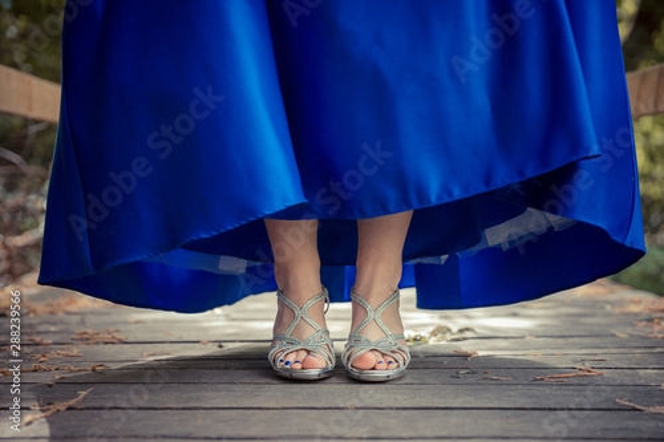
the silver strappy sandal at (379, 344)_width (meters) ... 0.09
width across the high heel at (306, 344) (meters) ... 0.09
